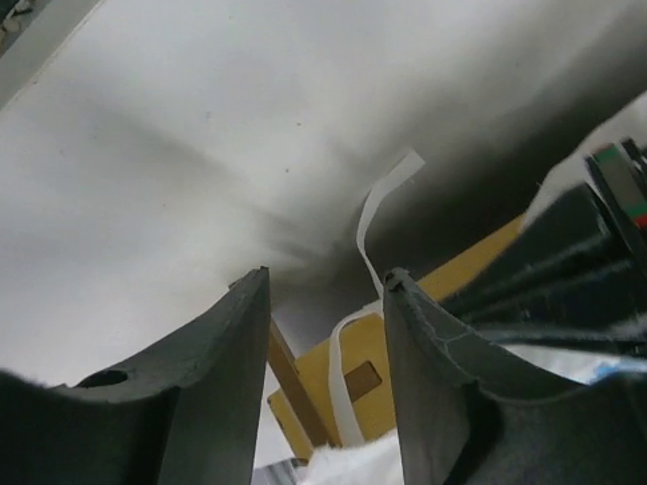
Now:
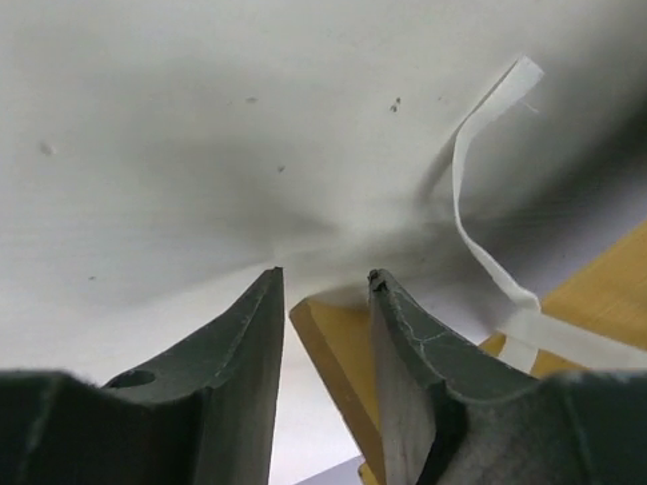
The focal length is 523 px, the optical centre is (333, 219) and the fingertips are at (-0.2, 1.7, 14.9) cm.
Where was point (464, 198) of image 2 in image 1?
[367, 240]
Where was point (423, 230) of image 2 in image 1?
[343, 259]
